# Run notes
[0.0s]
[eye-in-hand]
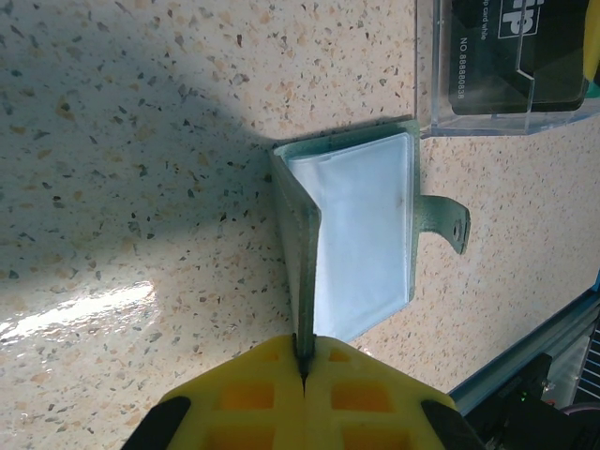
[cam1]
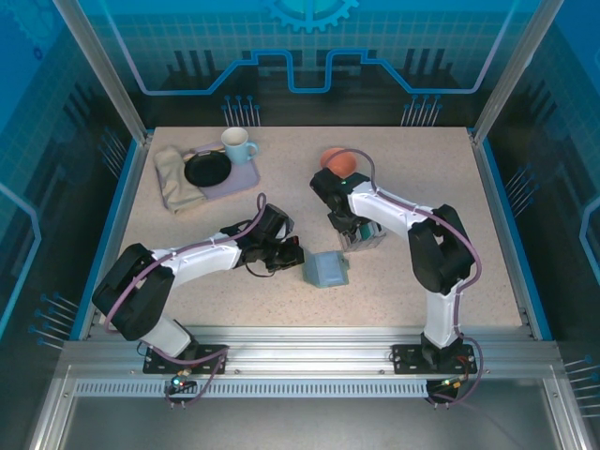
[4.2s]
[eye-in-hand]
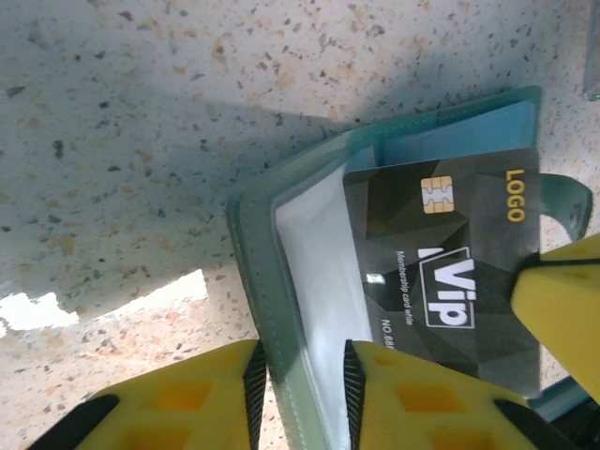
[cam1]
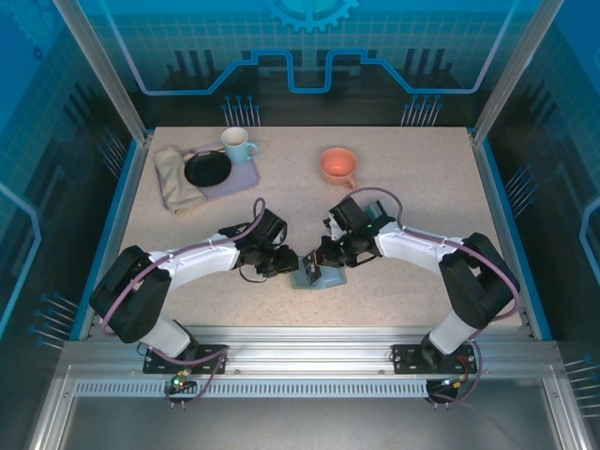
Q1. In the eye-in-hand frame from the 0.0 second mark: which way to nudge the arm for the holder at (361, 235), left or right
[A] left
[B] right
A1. B

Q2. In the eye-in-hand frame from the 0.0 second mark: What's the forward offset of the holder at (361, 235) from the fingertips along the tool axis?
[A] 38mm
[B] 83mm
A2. B

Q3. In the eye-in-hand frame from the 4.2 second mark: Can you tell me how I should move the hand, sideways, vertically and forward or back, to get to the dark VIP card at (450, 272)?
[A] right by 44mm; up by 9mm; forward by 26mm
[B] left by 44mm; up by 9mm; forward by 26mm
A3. A

